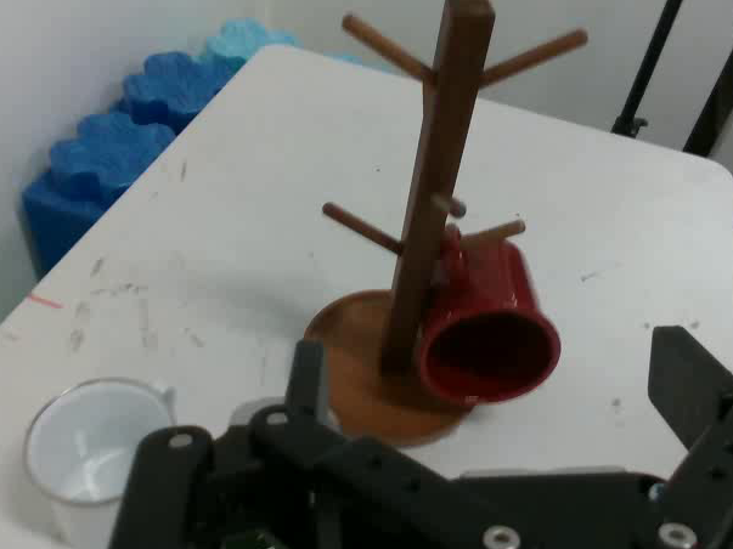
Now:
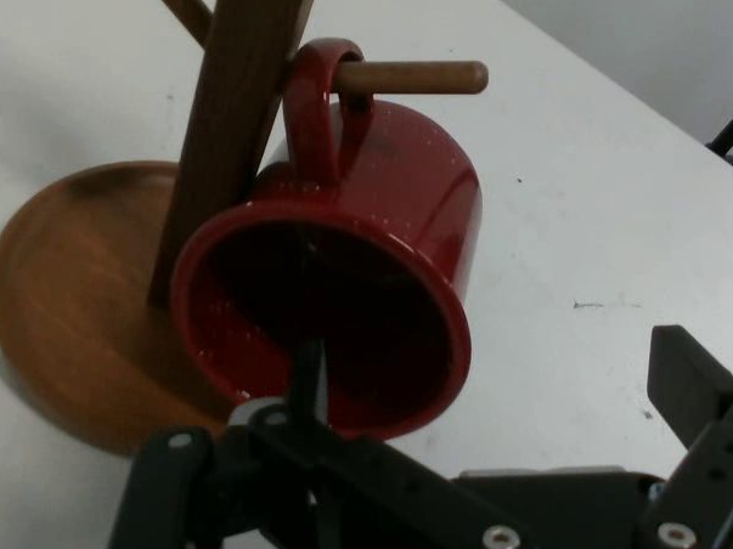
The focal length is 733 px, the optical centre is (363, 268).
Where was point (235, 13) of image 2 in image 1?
[415, 240]
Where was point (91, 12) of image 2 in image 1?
[235, 212]
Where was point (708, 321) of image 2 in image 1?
[661, 256]
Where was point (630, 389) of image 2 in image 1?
[631, 317]
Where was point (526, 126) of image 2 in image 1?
[504, 170]
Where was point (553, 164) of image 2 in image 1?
[531, 190]
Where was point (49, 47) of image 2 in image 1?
[229, 246]
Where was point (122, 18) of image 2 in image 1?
[252, 208]
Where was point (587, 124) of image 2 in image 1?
[540, 150]
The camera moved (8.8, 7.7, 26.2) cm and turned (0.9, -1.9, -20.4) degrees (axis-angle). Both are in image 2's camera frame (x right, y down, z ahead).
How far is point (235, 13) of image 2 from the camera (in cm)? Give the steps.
Match in image 1: (415, 240)
Lens distortion: small
Corrected for the turn = (415, 240) rotated by (-0.9, 1.9, 20.4) degrees = (443, 275)
Shift in y = 275 - 13 = 262 px
Pixels from centre = 275 - 268 = 7 px
Depth = (focal length × move down - pixels from centre × move ahead) / shift = (733 × 7.7 - 7 × 26.2) / 262 = (5644.1 - 183.4) / 262 = 5460.7 / 262 = 20.8 cm
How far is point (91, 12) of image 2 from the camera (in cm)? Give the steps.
Match in image 1: (235, 212)
Lens distortion: small
Corrected for the turn = (235, 212) rotated by (-0.9, 1.9, 20.4) degrees = (285, 187)
Shift in x = 285 - 91 = 194 px
Pixels from centre = 285 - 363 = -78 px
Depth = (focal length × move right - pixels from centre × move ahead) / shift = (733 × 8.8 - (-78) × 26.2) / 194 = (6450.4 - (-2043.6)) / 194 = 8494 / 194 = 43.8 cm
